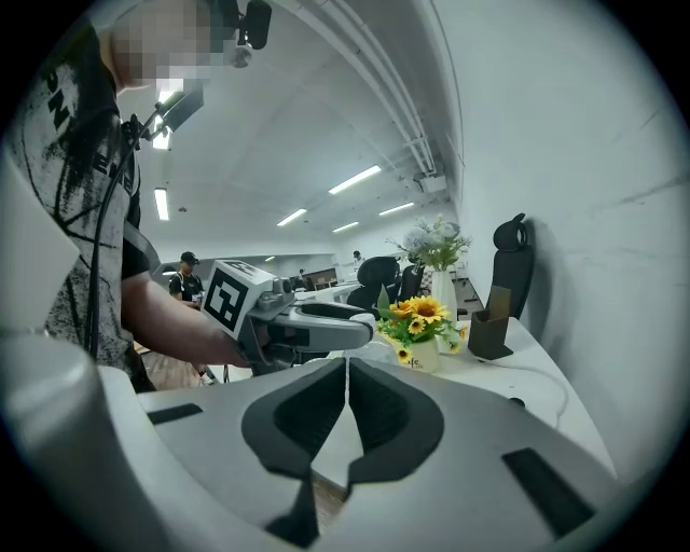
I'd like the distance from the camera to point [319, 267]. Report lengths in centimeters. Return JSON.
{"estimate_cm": 636.8}
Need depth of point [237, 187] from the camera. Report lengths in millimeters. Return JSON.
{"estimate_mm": 3438}
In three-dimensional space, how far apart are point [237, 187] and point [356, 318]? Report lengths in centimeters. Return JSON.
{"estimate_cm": 492.4}
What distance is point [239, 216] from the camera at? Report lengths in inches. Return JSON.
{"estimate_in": 175.2}
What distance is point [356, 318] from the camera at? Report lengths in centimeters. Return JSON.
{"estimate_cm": 18.3}
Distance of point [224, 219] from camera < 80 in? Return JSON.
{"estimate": false}
